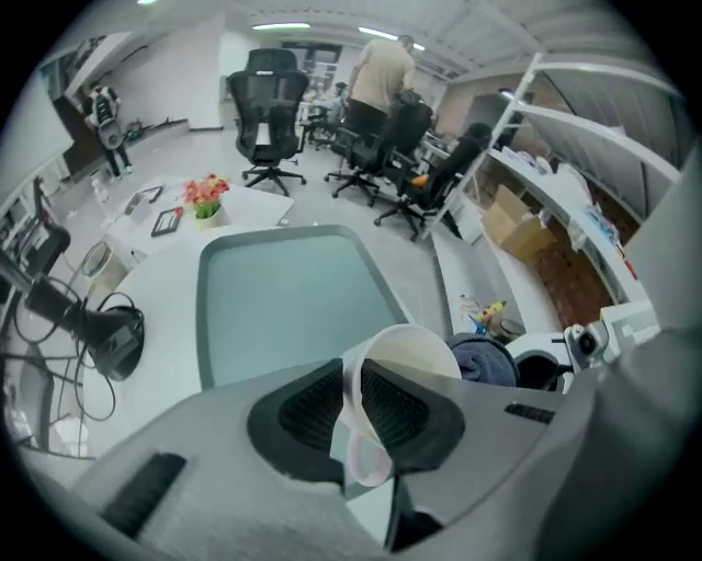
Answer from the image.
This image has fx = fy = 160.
I want the one farther from the camera, the mug at pixel (411,348) or the point at (229,165).
Answer: The point at (229,165) is more distant.
camera to the point at (295,321) longer than camera to the point at (398,174)? Write 1 for yes and 0 for no.
Answer: 0
closest to cam between the point at (267,144) and the point at (235,179)?
Answer: The point at (267,144) is closer to the camera.
From where the camera is, is the point at (449,252) the more distant one compared to the point at (309,133)? Write 1 for yes and 0 for no.
Answer: 0
